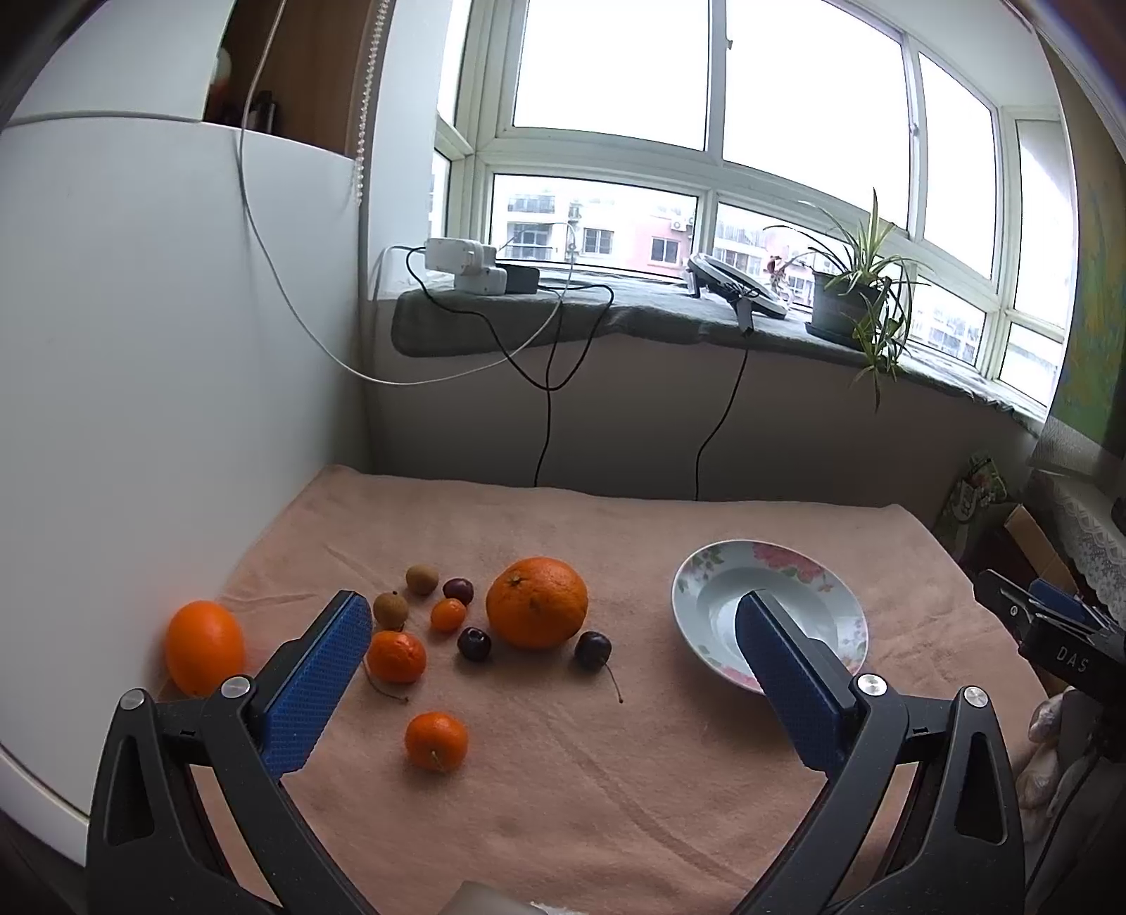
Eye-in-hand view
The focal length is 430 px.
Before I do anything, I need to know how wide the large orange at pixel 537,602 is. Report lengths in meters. 0.071 m.
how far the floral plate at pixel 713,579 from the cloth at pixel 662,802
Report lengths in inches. 7.9 in.
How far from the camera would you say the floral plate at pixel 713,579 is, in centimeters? 35.0 cm.
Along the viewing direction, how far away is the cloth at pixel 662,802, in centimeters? 19.1 cm.
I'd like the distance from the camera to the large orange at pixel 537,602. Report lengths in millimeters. 280 mm.
